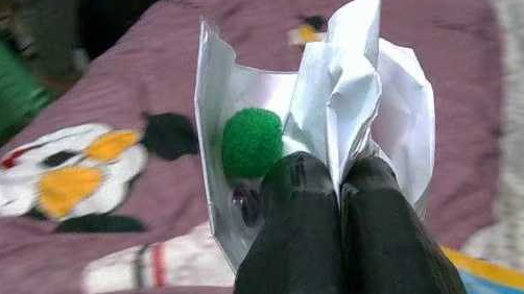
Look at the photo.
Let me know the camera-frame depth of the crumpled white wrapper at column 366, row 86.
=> It's roughly 8.8 cm from the lens.
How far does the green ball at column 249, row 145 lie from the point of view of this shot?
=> Somewhere near 10.3 cm.
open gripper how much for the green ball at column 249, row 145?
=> I'd put it at 1.5 cm.
